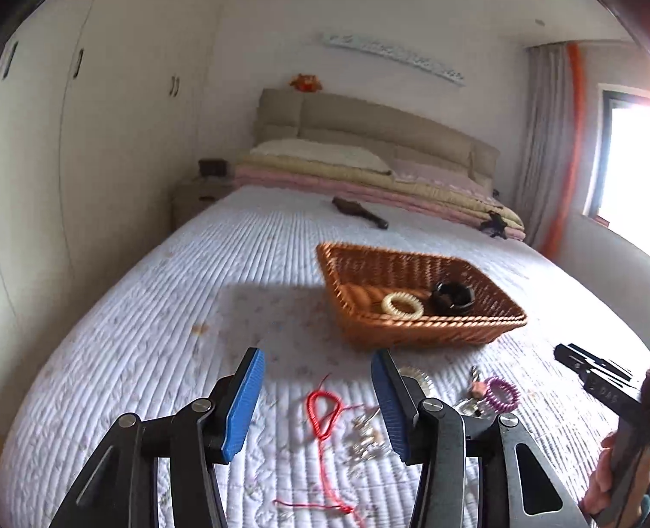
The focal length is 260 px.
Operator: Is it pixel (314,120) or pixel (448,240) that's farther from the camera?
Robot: pixel (314,120)
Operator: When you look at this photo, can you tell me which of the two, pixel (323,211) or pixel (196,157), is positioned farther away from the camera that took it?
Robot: pixel (196,157)
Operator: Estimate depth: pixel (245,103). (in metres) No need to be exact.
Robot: 1.6
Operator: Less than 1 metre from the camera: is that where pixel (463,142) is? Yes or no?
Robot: No
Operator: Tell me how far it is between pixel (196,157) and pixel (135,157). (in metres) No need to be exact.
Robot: 0.8
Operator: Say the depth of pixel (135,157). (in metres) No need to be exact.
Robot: 1.0
